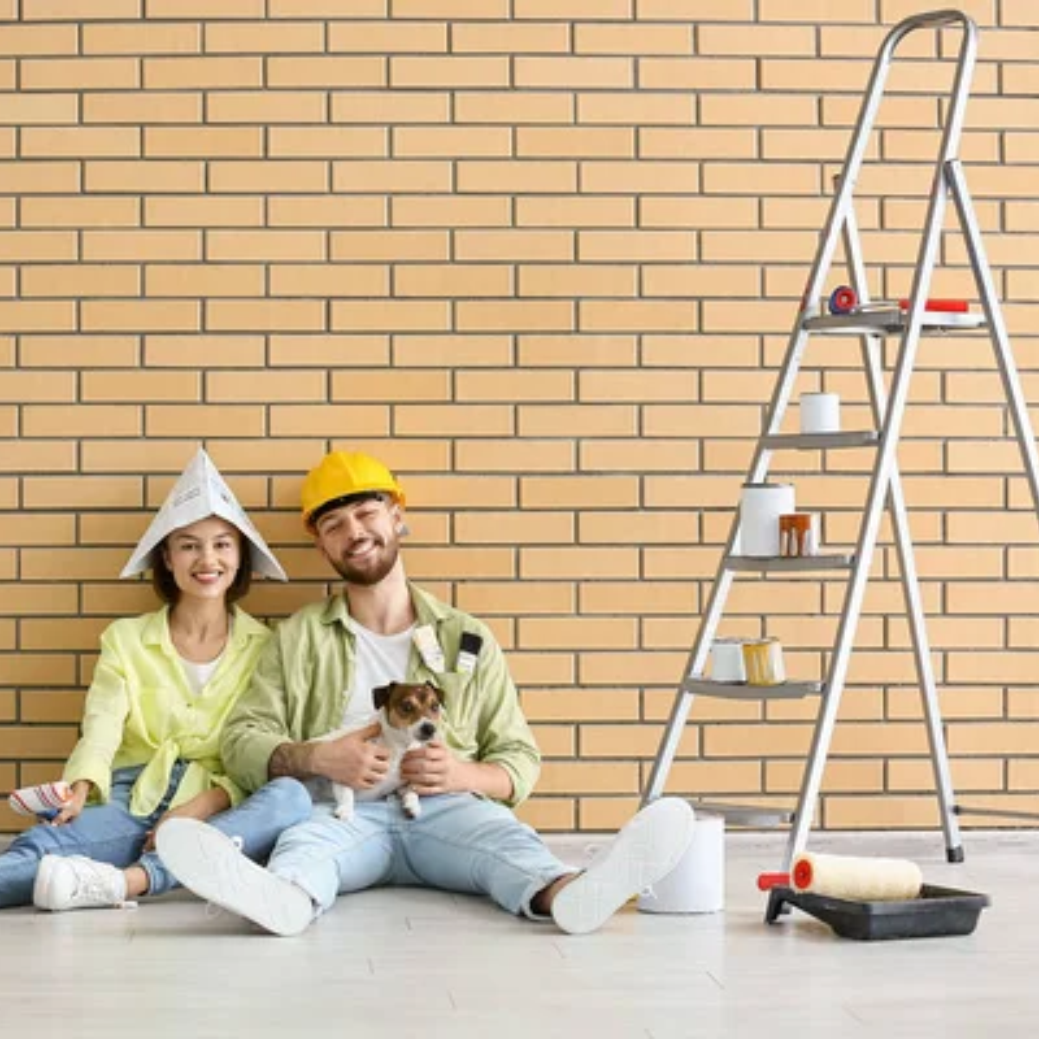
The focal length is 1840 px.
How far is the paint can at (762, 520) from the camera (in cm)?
387.5
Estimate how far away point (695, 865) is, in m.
3.473
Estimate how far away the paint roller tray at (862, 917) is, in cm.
323.4
